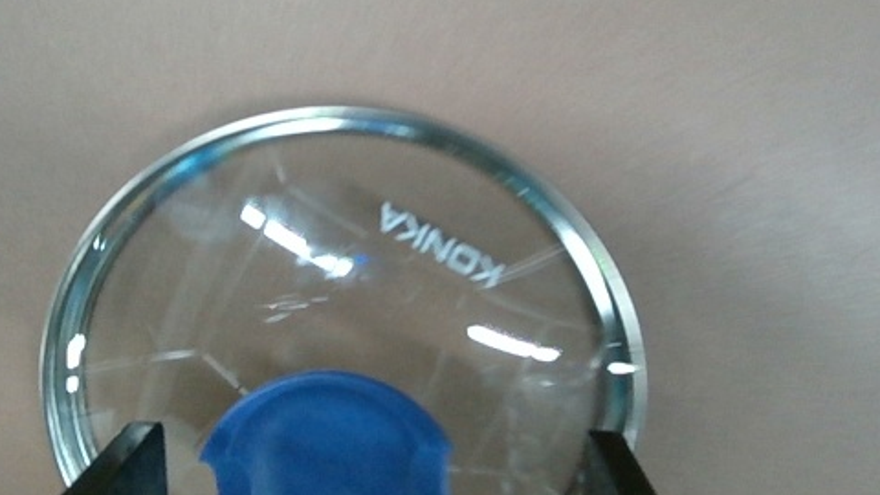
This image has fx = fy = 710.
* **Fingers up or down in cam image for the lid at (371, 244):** up
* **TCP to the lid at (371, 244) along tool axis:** 1.6 inches
